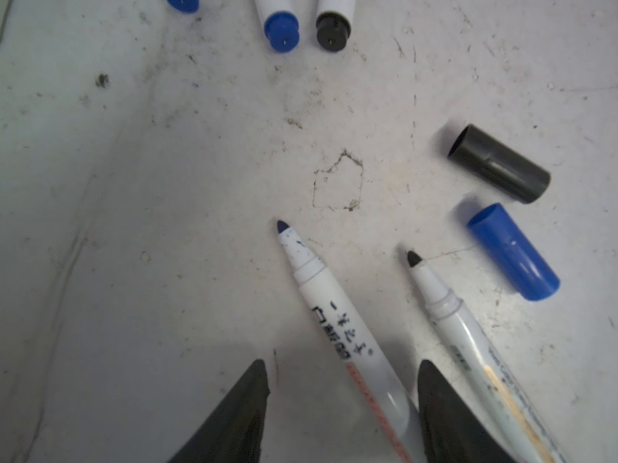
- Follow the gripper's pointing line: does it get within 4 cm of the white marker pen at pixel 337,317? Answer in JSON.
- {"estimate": true}
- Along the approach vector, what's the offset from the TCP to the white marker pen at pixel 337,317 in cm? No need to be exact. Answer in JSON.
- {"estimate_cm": 1}
